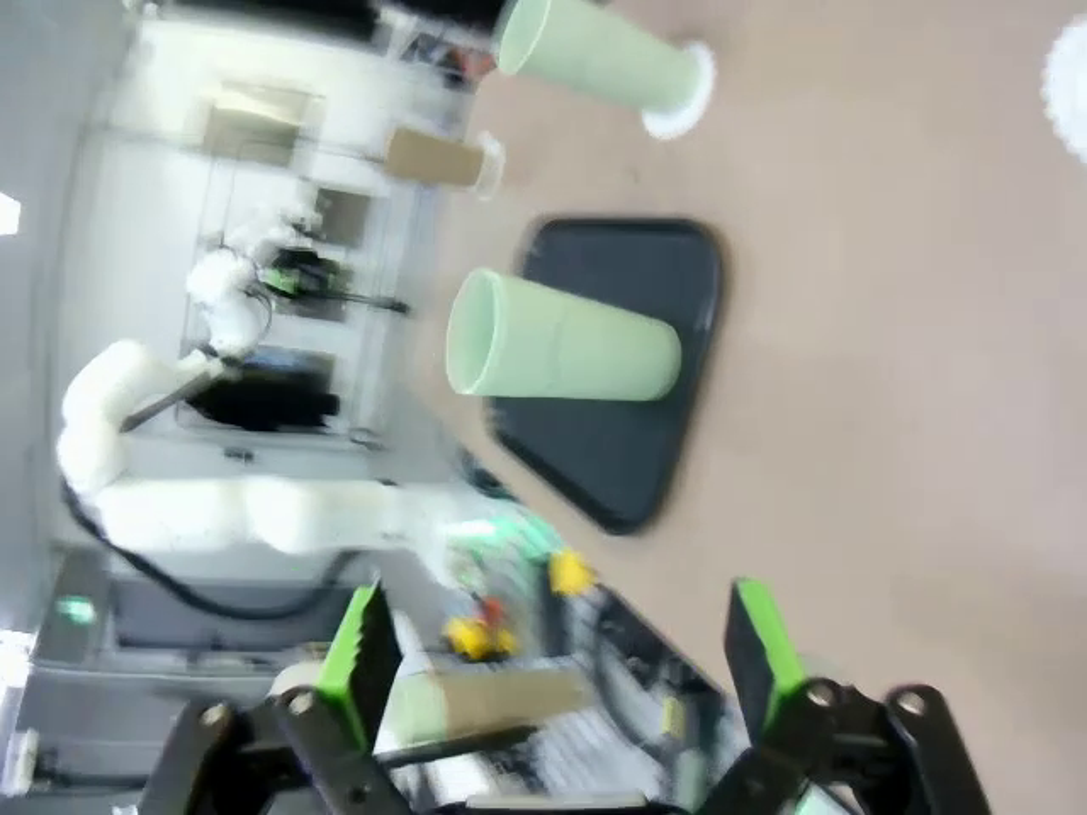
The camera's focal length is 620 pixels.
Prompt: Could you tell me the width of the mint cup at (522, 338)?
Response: 2.9 inches.

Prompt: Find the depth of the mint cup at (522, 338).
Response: 15.4 inches.

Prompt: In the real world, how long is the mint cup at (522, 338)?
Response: 7.0 inches.

